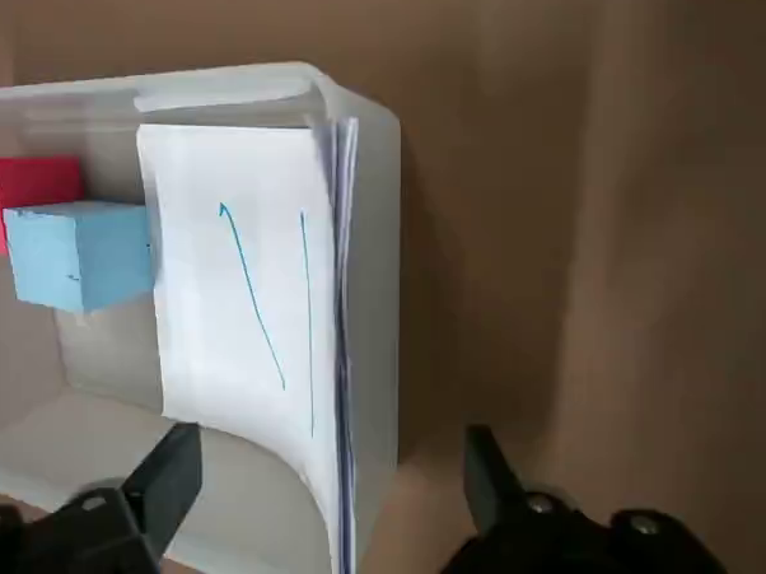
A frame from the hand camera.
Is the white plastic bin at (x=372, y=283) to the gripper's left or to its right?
right

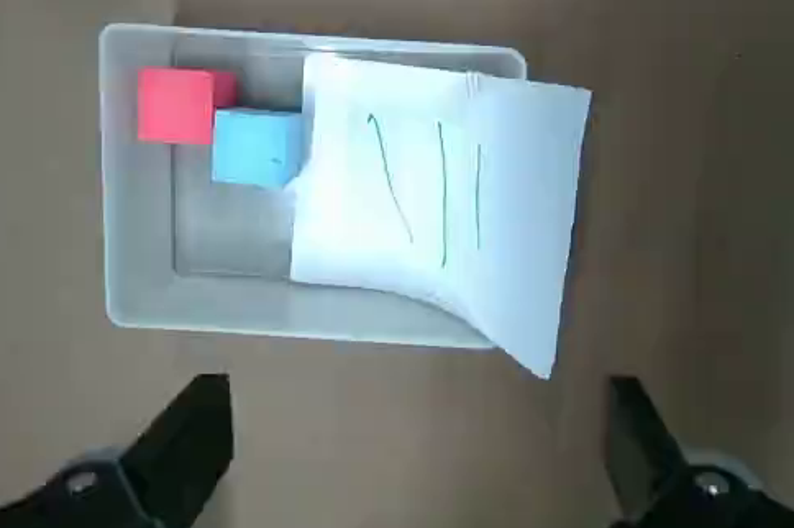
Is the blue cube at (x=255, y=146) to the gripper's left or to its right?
left

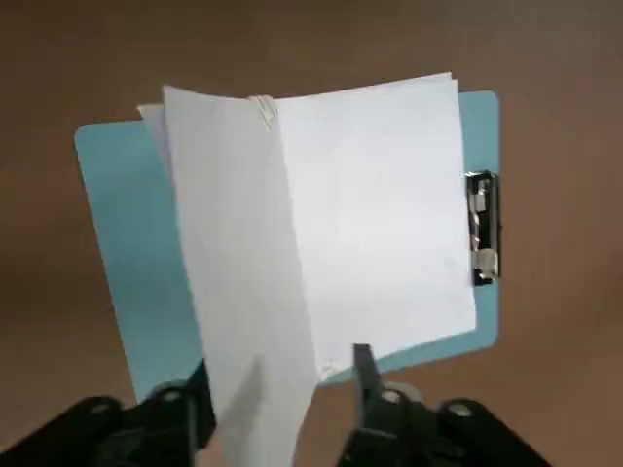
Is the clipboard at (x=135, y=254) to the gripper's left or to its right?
left

